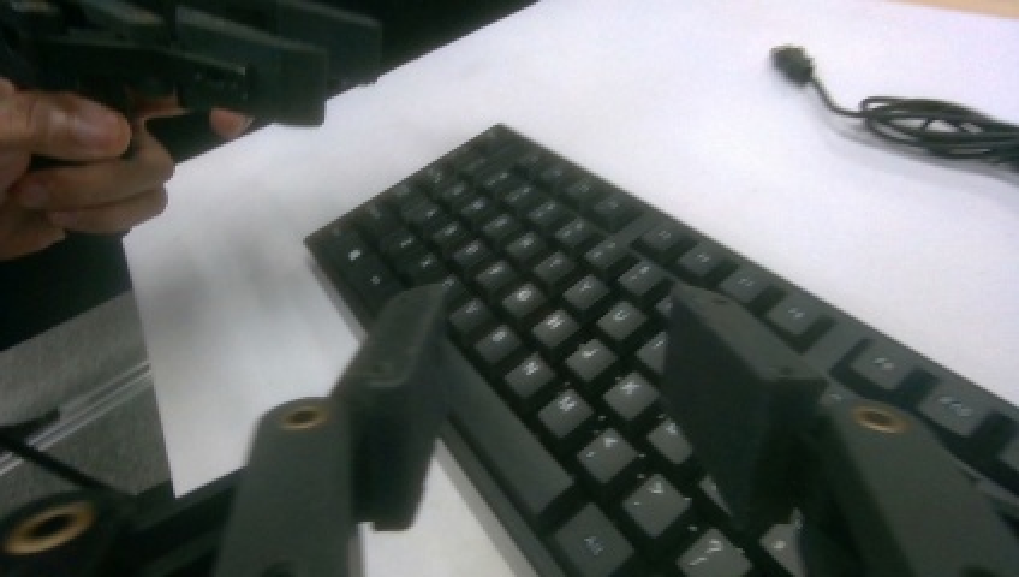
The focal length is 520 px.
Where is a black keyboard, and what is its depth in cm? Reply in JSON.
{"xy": [556, 258], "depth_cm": 21.0}
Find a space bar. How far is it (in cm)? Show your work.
Location: (532, 477)
Edge pixels: (479, 453), (518, 418)
Apparent size = √((518 - 479)² + (453 - 418)²) = 52 px
Real size ≈ 1.6 cm
Distance from the camera = focal length · real size / apparent size = 520 · 1.6 / 52 = 16.0 cm
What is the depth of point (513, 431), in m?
0.165
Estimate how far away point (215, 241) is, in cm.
30.4
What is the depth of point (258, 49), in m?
0.149
